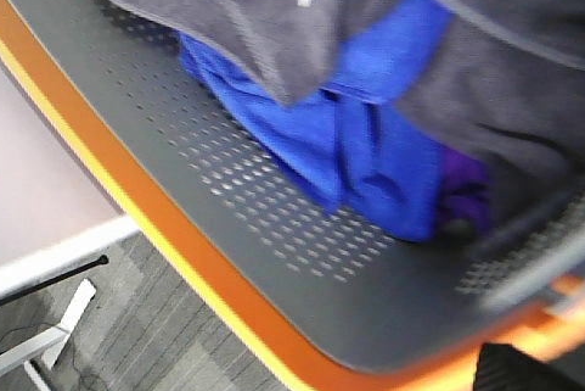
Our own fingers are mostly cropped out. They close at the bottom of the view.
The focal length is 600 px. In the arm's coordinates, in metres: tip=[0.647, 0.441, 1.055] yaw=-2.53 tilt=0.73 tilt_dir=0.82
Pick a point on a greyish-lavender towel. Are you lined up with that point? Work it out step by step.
Greyish-lavender towel: pixel (528, 76)
Spot straight below the gripper: (583, 110)
Offset right in the image ~ -0.027 m
Offset up in the image ~ 0.013 m
Image right, in the arm's axes = (cos(yaw), sin(yaw)) = (cos(-2.53), sin(-2.53)) = (-0.819, -0.574)
Image up, in the arm's axes = (-sin(yaw), cos(yaw)) = (0.574, -0.819)
Move = offset right * image right + offset up * image up = -0.027 * (-0.819, -0.574) + 0.013 * (0.574, -0.819) = (0.030, 0.005) m
Goal = tip + move = (0.647, 0.441) + (0.030, 0.005) = (0.677, 0.446) m
Distance to move = sqrt(0.030**2 + 0.005**2) = 0.030 m
Lined up (within 0.02 m)? 0.030 >= 0.02, so no
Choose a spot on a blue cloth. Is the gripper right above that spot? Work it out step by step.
Blue cloth: pixel (356, 137)
Spot straight below the gripper: (583, 110)
Offset right in the image ~ -0.114 m
Offset up in the image ~ -0.039 m
Image right, in the arm's axes = (cos(yaw), sin(yaw)) = (cos(-2.53), sin(-2.53)) = (-0.819, -0.574)
Image up, in the arm's axes = (-sin(yaw), cos(yaw)) = (0.574, -0.819)
Move = offset right * image right + offset up * image up = -0.114 * (-0.819, -0.574) + (-0.039) * (0.574, -0.819) = (0.071, 0.097) m
Goal = tip + move = (0.647, 0.441) + (0.071, 0.097) = (0.718, 0.538) m
Distance to move = sqrt(0.071**2 + 0.097**2) = 0.120 m
Lined up (within 0.02 m)? 0.120 >= 0.02, so no
